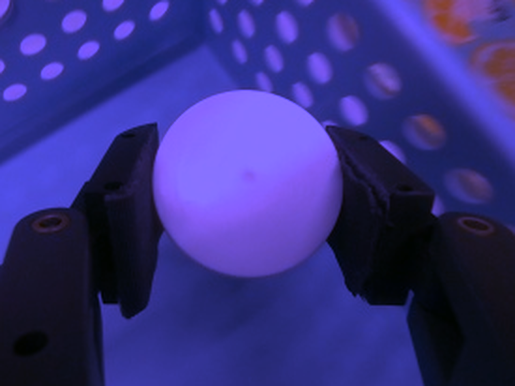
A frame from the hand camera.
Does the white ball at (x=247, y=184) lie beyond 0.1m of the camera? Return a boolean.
False

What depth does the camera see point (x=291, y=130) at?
0.084m.

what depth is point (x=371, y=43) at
0.095m.

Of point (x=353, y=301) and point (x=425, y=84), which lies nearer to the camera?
Point (x=425, y=84).

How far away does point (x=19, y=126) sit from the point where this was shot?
0.147m.

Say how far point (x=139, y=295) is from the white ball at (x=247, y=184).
0.032m.

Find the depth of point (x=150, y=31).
0.152m.

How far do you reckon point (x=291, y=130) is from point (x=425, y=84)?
0.030m.

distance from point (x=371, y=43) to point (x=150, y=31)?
0.092m.

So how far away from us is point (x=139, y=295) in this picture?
0.080m.

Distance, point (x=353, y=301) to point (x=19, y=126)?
0.142m.

